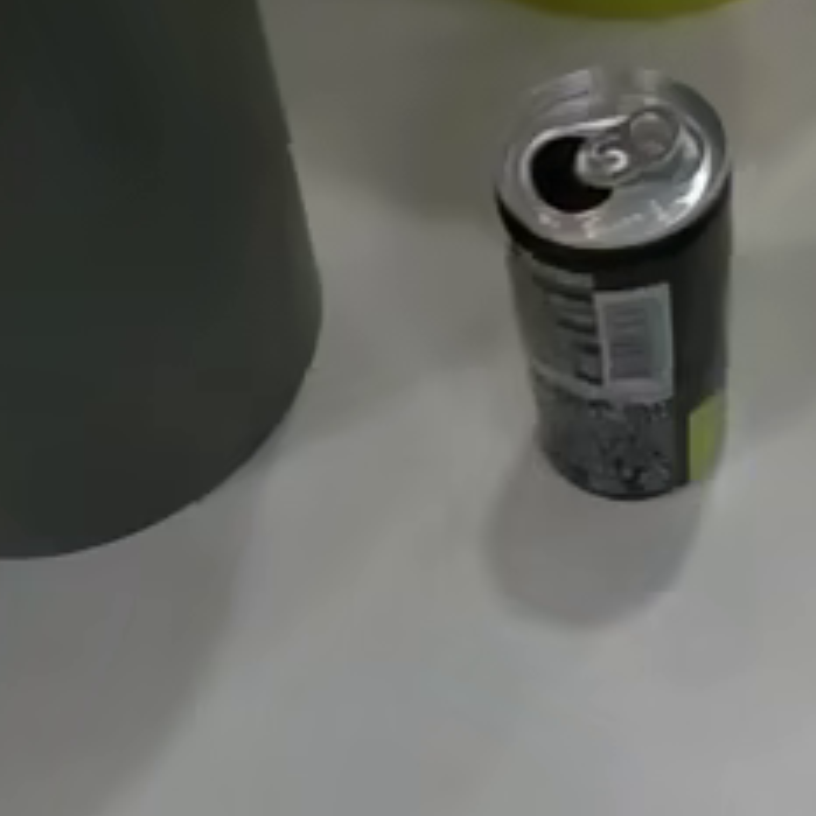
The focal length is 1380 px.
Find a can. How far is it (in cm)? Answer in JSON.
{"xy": [621, 222], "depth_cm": 29.1}
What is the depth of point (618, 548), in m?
0.370
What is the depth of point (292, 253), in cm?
37.8
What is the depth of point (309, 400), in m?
0.401
